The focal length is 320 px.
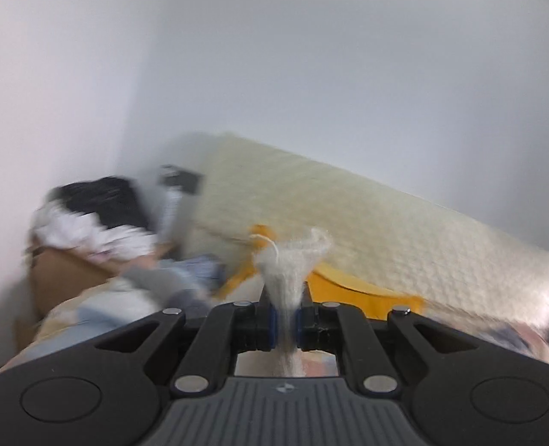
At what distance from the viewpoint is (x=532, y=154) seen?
110.3cm

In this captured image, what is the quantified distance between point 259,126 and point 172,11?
0.700 meters

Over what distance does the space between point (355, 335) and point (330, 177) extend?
3.463 feet

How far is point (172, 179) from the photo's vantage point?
1.236 m

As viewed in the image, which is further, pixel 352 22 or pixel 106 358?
pixel 352 22

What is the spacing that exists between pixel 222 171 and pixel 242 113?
0.252 m

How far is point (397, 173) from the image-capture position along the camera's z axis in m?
1.177

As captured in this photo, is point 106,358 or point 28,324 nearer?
point 106,358

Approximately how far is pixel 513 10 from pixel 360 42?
91.5 cm

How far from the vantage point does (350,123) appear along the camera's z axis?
3.843 feet

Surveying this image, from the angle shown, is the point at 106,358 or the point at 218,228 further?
the point at 218,228

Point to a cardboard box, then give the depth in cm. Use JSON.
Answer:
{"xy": [61, 276], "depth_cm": 86.5}

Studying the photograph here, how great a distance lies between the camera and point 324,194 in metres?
1.108

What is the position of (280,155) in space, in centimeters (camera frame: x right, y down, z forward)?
(1.9, -24.0, 113.0)

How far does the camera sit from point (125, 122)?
1252 mm

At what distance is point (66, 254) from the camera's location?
860 millimetres

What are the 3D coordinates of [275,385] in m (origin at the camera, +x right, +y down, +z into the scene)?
(0.000, 0.034, 0.062)

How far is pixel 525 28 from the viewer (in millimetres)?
1000
